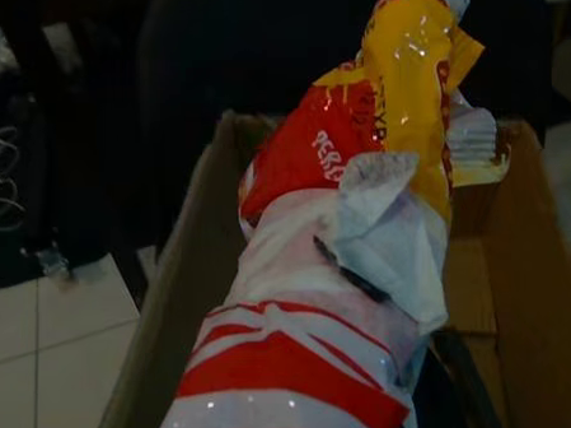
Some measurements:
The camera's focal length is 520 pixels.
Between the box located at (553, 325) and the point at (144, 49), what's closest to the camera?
It's the box located at (553, 325).
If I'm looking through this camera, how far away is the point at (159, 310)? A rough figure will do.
It's about 37 cm away.
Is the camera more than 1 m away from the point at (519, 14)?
No
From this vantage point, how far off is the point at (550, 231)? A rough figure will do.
I'd say 41 cm.
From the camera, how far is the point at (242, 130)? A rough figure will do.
The depth is 53 cm.
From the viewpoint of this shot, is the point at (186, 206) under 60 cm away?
Yes
